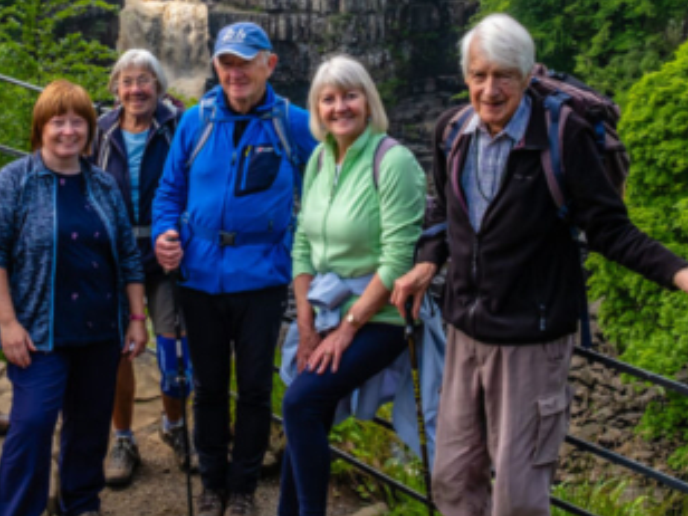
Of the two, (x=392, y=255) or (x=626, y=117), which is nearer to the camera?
(x=392, y=255)

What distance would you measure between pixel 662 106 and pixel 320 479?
58.9ft

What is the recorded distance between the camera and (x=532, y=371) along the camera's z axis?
3.19 m

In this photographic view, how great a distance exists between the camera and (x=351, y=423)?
4.91 meters

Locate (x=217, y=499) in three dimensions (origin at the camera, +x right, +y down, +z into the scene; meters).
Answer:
(-0.51, 0.96, 4.12)

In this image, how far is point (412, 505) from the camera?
13.6ft

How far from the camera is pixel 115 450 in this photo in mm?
4608

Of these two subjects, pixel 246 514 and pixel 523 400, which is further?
pixel 246 514

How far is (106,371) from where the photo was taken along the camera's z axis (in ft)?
12.7

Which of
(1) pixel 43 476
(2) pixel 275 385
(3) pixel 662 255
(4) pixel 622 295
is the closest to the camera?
(3) pixel 662 255

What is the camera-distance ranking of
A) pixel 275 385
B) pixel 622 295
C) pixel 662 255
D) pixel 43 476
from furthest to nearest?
pixel 622 295, pixel 275 385, pixel 43 476, pixel 662 255

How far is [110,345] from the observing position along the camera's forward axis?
12.6ft

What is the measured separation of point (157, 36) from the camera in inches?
1956

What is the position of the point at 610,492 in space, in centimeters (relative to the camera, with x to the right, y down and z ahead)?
(114, 100, 468)

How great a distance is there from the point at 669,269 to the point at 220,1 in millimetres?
52281

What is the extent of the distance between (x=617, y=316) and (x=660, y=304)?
1.10m

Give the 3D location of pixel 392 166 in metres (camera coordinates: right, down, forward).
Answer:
(0.16, -0.31, 3.47)

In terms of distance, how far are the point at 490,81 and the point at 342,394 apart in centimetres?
118

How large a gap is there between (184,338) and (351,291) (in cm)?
98

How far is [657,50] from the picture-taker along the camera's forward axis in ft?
127

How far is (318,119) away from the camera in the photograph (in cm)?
357

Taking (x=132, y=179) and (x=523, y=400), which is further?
(x=132, y=179)

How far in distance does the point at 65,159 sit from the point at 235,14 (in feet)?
163
